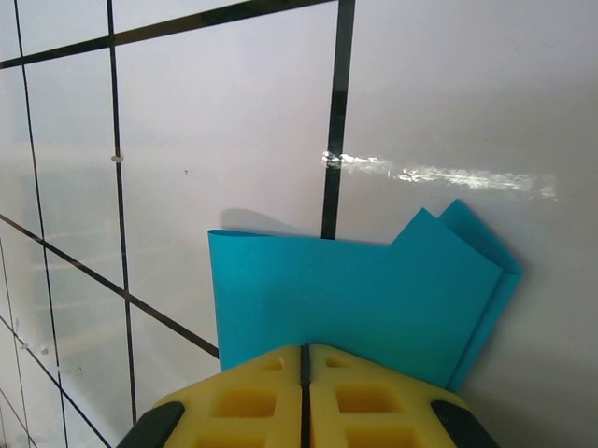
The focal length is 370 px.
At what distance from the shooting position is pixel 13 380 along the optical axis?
328 mm

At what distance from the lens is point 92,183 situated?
0.525ft

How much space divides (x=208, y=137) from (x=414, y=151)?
0.201 feet

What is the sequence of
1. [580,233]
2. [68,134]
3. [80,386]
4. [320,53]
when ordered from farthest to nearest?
1. [80,386]
2. [68,134]
3. [320,53]
4. [580,233]

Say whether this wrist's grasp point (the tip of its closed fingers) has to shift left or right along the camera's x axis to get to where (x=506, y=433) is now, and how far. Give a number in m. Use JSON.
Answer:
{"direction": "right", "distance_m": 0.036}

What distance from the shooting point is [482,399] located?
68 mm

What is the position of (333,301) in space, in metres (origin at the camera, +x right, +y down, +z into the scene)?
(0.008, 0.017, 0.083)

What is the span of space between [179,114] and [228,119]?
2.3 cm

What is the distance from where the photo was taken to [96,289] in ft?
0.577

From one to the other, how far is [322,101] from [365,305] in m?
0.045

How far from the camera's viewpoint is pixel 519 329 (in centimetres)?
6.2

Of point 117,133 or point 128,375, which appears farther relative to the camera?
point 128,375

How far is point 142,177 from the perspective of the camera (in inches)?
5.22

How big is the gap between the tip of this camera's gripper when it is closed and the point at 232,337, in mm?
26

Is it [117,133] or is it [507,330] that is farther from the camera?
[117,133]

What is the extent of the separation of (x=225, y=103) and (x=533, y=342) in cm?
8.8

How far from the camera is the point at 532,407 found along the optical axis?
6.3 centimetres

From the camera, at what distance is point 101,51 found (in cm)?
13.7

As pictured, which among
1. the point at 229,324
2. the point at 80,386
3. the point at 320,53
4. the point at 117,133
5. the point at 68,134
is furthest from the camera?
the point at 80,386

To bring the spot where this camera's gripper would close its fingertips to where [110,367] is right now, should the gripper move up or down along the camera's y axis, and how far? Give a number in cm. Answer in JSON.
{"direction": "down", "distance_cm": 3.4}

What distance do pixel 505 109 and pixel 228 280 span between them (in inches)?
3.03

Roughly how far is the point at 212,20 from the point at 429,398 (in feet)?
0.335

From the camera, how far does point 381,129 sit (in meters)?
0.072

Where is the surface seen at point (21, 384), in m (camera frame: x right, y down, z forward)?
(-0.238, 0.134, 0.313)

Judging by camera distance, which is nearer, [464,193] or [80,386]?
[464,193]

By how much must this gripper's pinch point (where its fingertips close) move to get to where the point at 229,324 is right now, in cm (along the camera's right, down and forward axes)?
(-2.2, -0.6, 1.4)

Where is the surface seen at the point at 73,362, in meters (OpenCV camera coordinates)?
(-0.133, 0.080, 0.216)
